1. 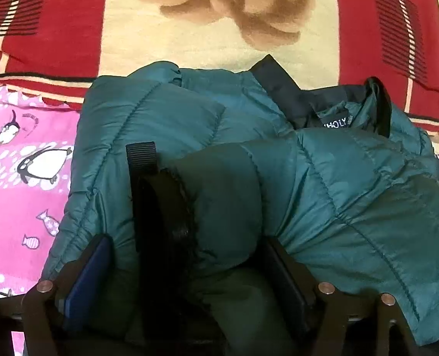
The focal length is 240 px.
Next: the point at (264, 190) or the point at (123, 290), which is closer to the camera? The point at (123, 290).
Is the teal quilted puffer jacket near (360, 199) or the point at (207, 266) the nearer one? The point at (207, 266).
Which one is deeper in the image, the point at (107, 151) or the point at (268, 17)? The point at (268, 17).
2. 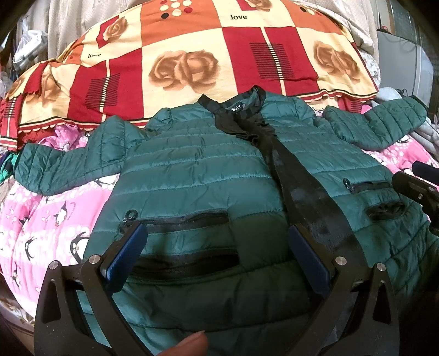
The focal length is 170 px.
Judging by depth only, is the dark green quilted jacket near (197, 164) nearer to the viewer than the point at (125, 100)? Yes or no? Yes.
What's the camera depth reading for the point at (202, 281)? 10.9cm.
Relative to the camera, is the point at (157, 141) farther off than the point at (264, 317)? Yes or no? Yes.
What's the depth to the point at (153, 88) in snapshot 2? 41.4cm.
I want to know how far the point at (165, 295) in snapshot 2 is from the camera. 10.0cm.
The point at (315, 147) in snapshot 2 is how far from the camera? 23.8cm.
